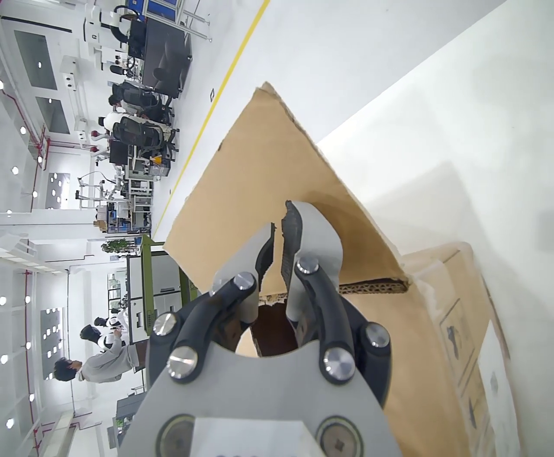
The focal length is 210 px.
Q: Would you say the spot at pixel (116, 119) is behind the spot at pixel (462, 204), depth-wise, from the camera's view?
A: yes
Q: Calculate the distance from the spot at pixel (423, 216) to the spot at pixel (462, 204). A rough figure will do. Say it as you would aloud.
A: four centimetres
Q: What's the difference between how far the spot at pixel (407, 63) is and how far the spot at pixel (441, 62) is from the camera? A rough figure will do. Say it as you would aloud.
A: fifty-seven centimetres
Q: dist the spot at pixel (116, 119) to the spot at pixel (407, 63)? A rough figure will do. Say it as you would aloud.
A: four hundred forty-one centimetres
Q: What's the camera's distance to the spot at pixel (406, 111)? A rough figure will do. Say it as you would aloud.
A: twenty-two centimetres
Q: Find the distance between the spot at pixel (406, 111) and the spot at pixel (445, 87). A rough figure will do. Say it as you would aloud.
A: four centimetres
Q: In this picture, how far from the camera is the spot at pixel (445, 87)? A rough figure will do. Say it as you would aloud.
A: nineteen centimetres
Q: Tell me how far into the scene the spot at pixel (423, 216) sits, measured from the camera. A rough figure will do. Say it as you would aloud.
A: twenty-two centimetres
